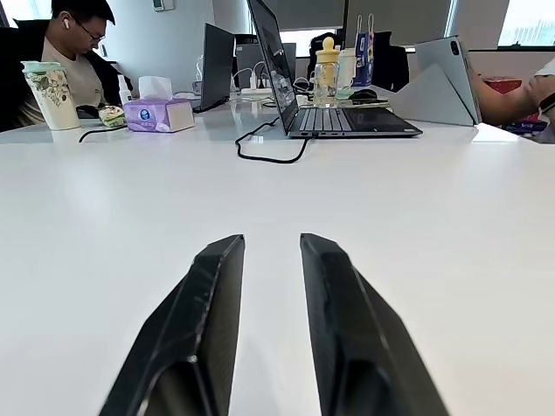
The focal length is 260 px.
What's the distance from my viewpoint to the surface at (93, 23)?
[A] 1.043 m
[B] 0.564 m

[A] 1.043 m

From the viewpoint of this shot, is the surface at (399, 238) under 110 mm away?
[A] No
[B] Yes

[A] No

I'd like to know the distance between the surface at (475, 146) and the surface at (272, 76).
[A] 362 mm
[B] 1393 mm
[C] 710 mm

[A] 362 mm

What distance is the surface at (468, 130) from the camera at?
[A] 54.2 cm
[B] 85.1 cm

[A] 54.2 cm

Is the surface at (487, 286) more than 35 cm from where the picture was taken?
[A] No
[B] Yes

[A] No

